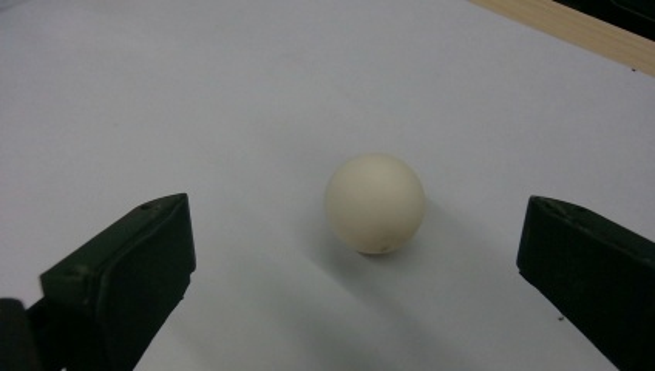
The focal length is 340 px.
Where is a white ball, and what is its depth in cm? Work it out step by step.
Position in the image: (374, 192)
Endpoints: (325, 203), (424, 203)
Apparent span = 424 - 325 = 99 px
Physical span ≈ 3.7 cm
Depth = focal length * physical span / apparent span = 340 * 3.7 / 99 = 12.7 cm
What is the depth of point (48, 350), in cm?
5.4
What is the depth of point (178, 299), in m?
0.080
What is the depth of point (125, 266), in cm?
6.1
